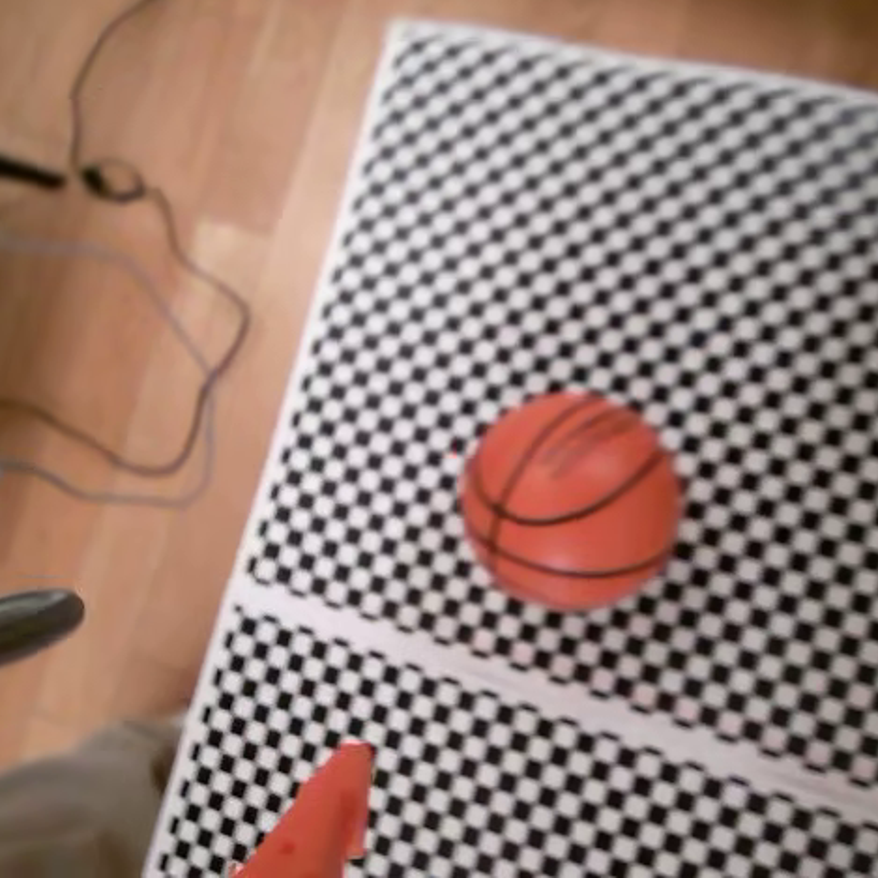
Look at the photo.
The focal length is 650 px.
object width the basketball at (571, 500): 5.5 cm.
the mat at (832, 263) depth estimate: 20.9 cm.
